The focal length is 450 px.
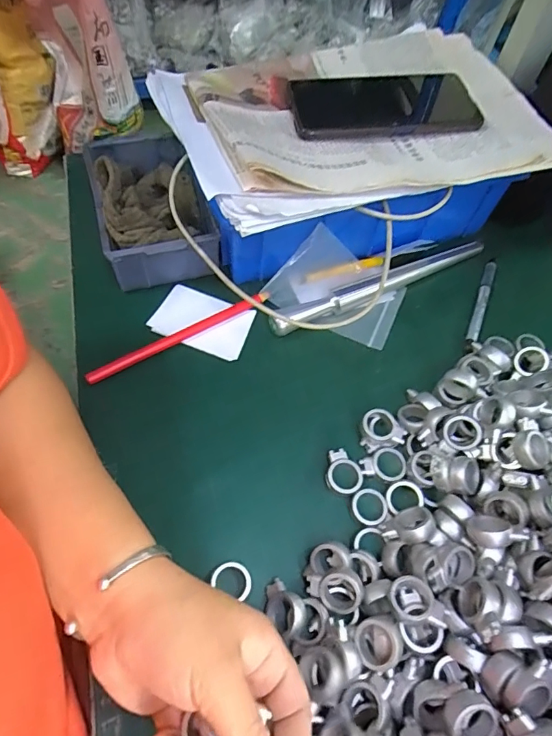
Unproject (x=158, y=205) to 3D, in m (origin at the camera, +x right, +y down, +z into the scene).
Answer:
(-0.103, -0.142, 0.394)

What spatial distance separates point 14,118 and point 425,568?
2.01m

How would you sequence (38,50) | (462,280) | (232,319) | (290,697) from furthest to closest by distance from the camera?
1. (38,50)
2. (462,280)
3. (232,319)
4. (290,697)

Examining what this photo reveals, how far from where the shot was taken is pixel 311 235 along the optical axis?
1.257ft

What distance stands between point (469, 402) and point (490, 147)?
0.700ft

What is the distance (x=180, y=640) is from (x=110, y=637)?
1.54 inches

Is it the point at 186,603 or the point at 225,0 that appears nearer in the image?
the point at 186,603

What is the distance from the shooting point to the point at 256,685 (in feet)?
0.72

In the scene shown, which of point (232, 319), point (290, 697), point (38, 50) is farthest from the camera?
point (38, 50)

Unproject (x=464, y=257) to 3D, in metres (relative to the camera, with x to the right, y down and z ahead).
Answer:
(0.187, -0.109, 0.450)

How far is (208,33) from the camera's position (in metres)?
1.70

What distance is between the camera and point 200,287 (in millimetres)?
417

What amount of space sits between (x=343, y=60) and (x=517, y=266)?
262mm

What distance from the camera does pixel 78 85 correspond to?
1.52 metres

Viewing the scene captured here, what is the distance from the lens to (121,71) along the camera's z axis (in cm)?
141.8

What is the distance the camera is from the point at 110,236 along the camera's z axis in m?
0.37

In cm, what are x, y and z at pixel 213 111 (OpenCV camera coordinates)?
(-5.0, -20.5, 36.3)

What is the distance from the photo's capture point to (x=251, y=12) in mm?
1512

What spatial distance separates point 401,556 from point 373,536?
0.02m

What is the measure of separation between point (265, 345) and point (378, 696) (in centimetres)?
25.5

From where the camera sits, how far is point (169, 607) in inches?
8.14

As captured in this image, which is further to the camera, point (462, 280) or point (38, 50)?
point (38, 50)

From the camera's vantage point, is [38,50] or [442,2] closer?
[442,2]
